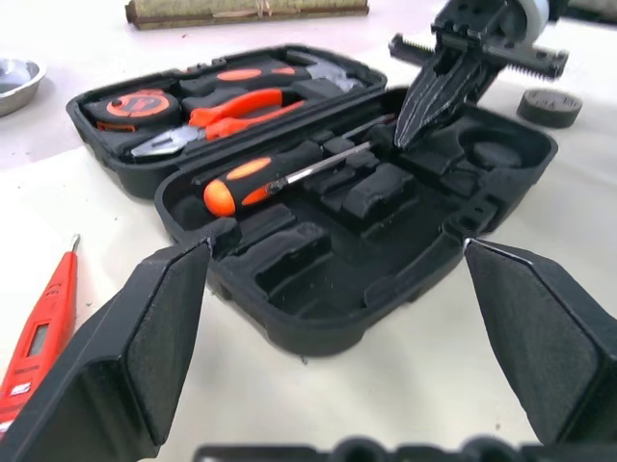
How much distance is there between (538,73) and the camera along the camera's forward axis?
21.4cm

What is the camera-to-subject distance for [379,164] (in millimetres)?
246

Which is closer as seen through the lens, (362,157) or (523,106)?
(362,157)

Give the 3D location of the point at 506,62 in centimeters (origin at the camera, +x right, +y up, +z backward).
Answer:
(11.8, 10.1, -22.5)

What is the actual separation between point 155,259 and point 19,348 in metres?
0.113

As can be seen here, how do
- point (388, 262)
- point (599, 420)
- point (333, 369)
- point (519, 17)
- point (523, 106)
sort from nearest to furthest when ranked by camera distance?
point (599, 420), point (333, 369), point (388, 262), point (519, 17), point (523, 106)

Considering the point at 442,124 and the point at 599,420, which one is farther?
the point at 442,124

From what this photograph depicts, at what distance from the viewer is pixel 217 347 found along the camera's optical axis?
0.536ft

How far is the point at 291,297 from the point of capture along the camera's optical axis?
0.174m

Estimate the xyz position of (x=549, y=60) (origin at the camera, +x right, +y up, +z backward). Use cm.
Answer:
(13.2, 9.5, -20.8)

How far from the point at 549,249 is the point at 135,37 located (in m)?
0.542

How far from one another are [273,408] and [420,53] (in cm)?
24.1

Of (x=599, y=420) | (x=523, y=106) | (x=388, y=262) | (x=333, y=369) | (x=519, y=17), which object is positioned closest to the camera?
(x=599, y=420)

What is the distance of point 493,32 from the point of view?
232 mm

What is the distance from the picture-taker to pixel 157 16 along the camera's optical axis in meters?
0.538

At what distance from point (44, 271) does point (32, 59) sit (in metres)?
0.310

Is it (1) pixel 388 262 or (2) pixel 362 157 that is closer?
(1) pixel 388 262

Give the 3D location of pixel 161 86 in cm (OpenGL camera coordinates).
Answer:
(-12.2, 12.3, -32.0)

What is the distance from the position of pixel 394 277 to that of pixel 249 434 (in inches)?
3.41

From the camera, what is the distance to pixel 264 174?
0.741ft

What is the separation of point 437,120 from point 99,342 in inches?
9.72

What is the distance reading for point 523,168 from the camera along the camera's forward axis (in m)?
0.254

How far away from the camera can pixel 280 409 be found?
0.145 m
